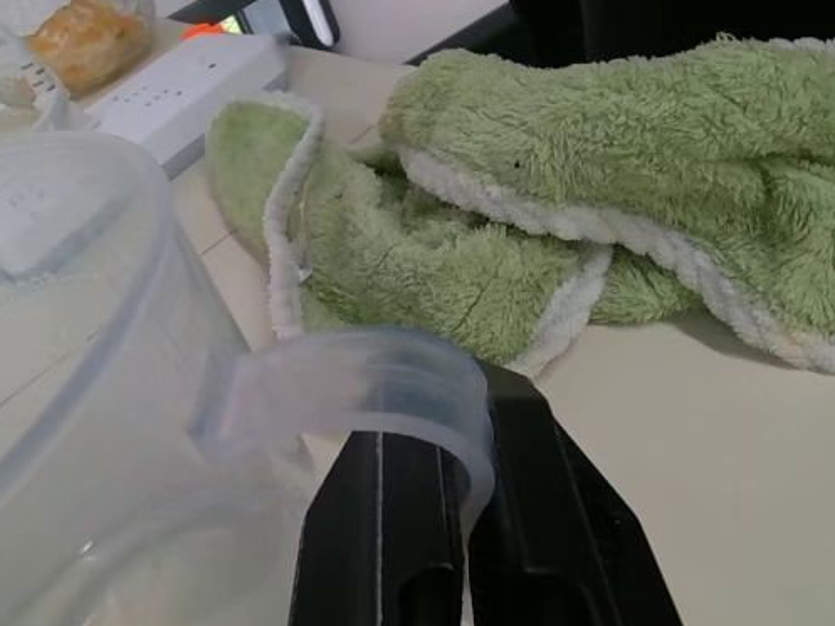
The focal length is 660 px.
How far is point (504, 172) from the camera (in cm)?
16.8
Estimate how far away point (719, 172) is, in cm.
15.0
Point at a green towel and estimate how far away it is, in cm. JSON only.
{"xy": [738, 165], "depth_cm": 14.9}
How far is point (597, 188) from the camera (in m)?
0.159
